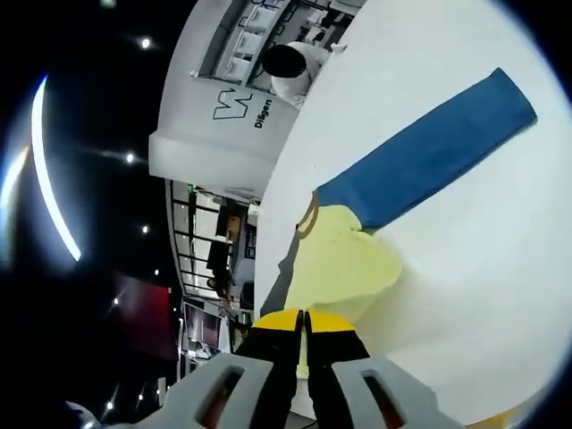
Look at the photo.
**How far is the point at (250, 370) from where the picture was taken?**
It's 5.3 centimeters away.

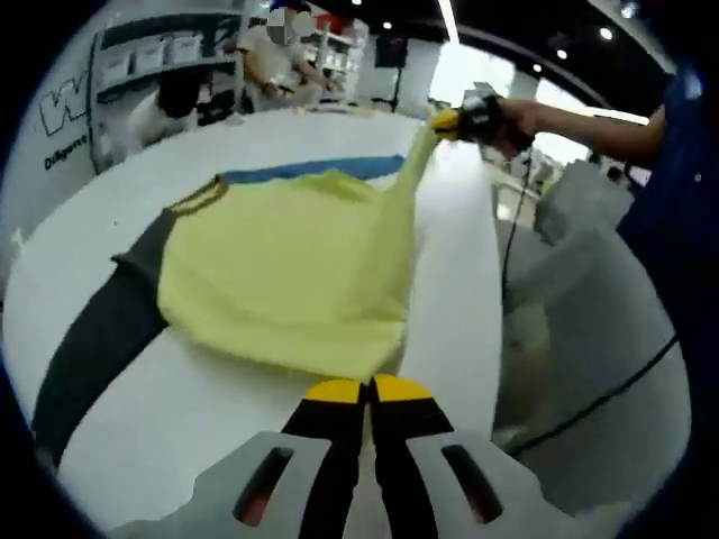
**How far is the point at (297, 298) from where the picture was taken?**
It's 15.4 centimeters away.

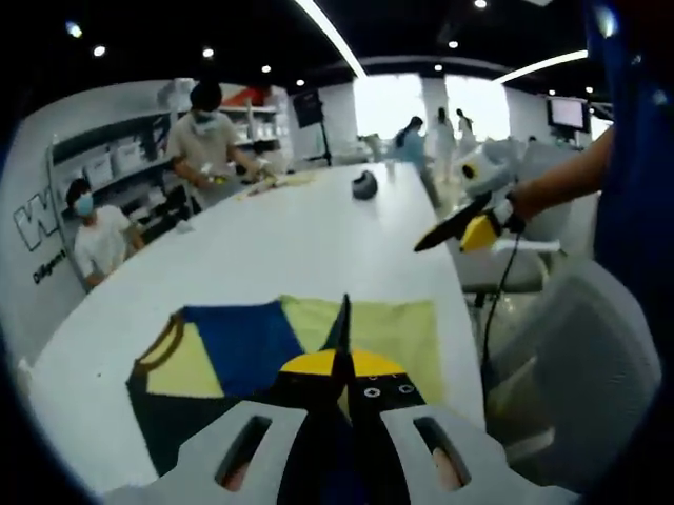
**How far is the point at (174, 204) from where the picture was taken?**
It's 193.0 centimeters away.

